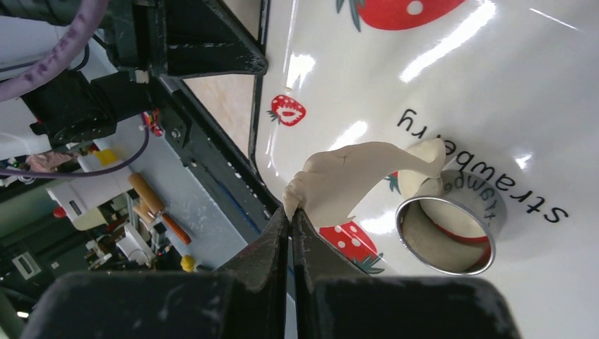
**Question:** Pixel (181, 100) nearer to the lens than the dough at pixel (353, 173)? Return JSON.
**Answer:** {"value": false}

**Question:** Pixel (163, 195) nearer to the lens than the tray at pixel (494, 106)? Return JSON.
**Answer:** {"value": false}

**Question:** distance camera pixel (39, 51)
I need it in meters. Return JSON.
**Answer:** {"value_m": 0.608}

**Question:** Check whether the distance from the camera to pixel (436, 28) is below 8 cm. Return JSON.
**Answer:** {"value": false}

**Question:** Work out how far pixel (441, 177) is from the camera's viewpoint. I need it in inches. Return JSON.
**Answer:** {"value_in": 7.9}

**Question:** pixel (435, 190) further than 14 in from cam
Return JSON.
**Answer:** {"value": false}

